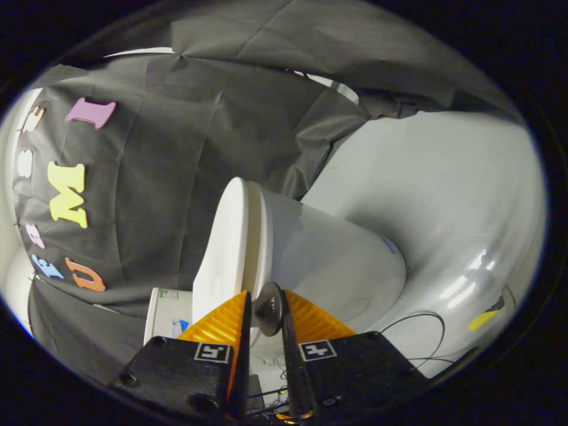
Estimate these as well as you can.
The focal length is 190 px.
Prompt: Where in the image do you see a black cloth wall, and how far from the camera (in mm)?
Response: 165,148, 673 millimeters

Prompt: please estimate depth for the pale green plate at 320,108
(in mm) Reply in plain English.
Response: This photo doesn't show any pale green plate.

